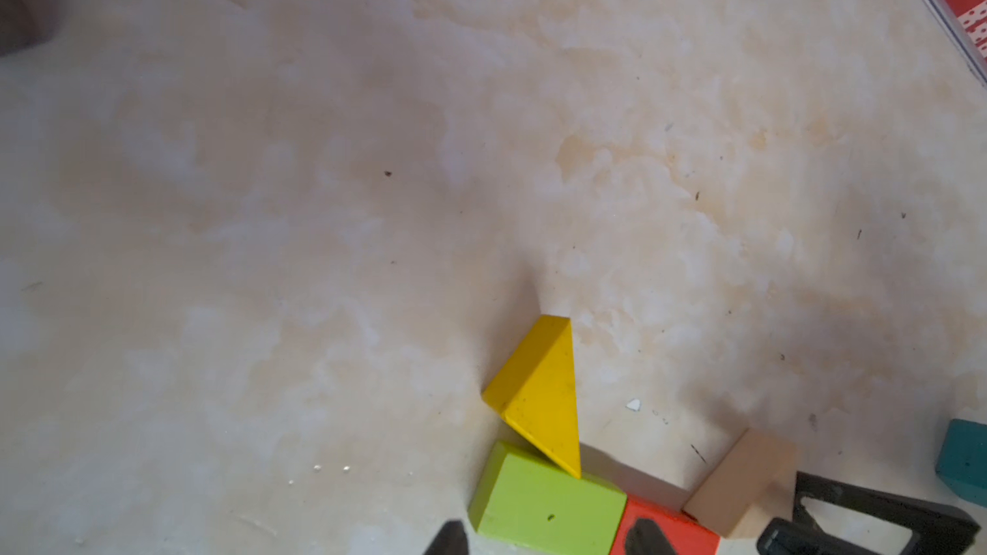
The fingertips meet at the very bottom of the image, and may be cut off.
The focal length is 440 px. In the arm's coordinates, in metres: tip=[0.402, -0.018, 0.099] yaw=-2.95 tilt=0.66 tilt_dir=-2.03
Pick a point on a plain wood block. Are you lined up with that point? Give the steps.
Plain wood block: pixel (744, 492)
Going straight down, the gripper lands at: (454, 442)
Offset right in the picture ≈ 0.129 m
Offset up in the picture ≈ -0.031 m
Picture right, in the arm's axes = (cos(yaw), sin(yaw)) = (cos(-2.95), sin(-2.95)) = (-0.982, -0.190)
Picture up, in the arm's axes = (-sin(yaw), cos(yaw)) = (0.190, -0.982)
Move = offset right · picture right + offset up · picture up = 0.129 · (-0.982, -0.190) + (-0.031) · (0.190, -0.982) = (-0.133, 0.006) m
Target = tip + move = (0.402, -0.018) + (-0.133, 0.006) = (0.269, -0.012) m
Length of the move = √((-0.133)² + 0.006²) = 0.133 m
Lined up (within 0.02 m)? 0.133 ≥ 0.02, so no
